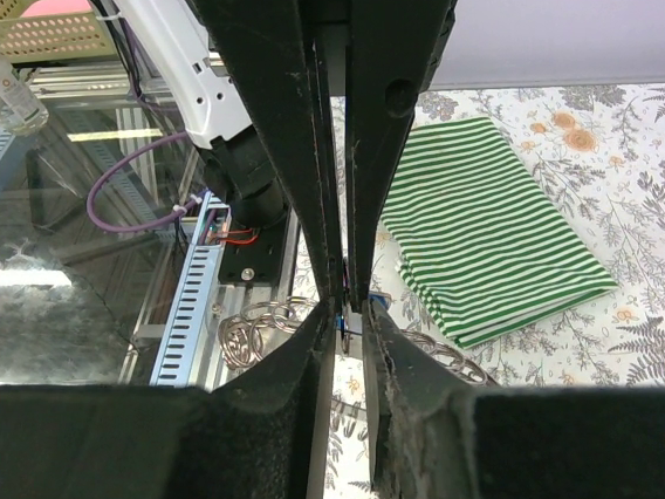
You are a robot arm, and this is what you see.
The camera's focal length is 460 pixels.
- checking depth order, pixel (39, 226) or pixel (591, 303) nearer the camera?
- I'd say pixel (591, 303).
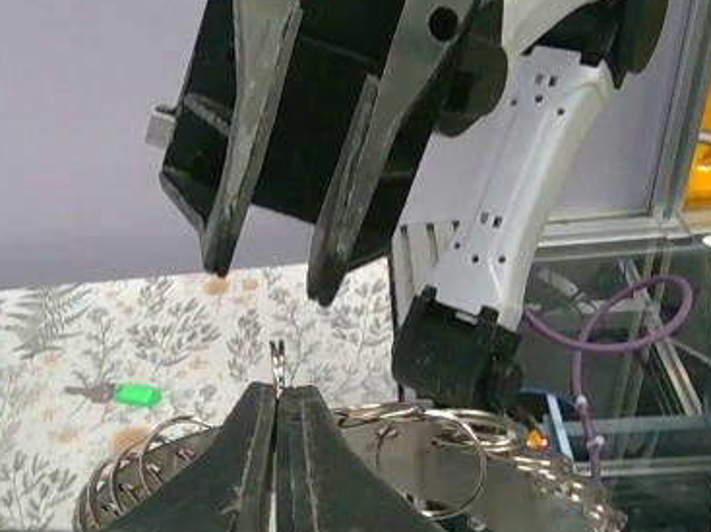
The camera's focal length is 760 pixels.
- checking depth order, pixel (155, 207) or pixel (487, 283) nearer the camera?
- I'd say pixel (487, 283).
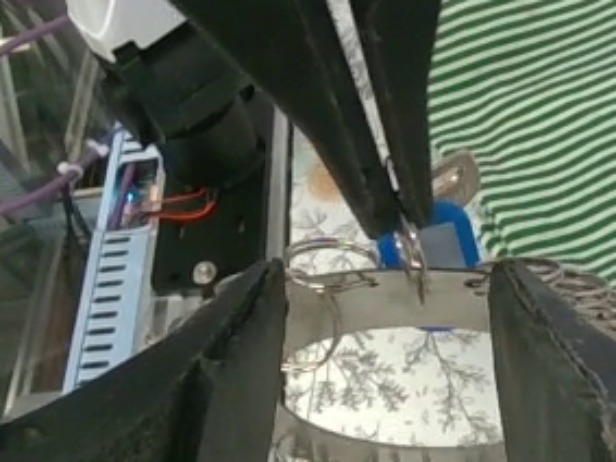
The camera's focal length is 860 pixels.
- checking depth order, pixel (473, 388) or pixel (590, 419) nearer the camera?
- I'd say pixel (590, 419).
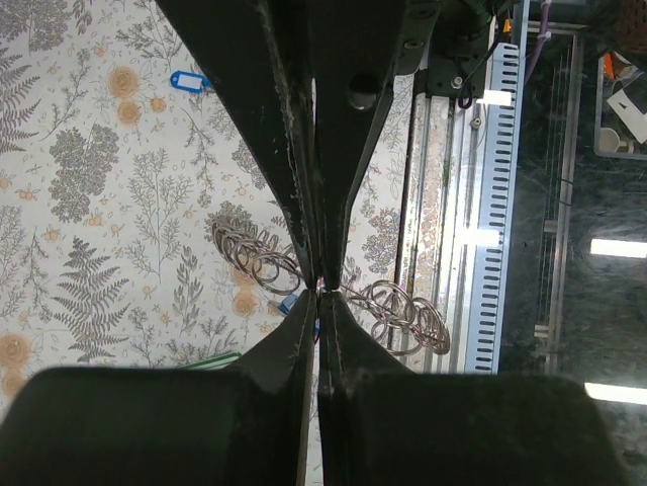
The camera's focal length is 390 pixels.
- checking depth order, pixel (246, 367) or pixel (222, 108) nearer the camera?
- I'd say pixel (246, 367).
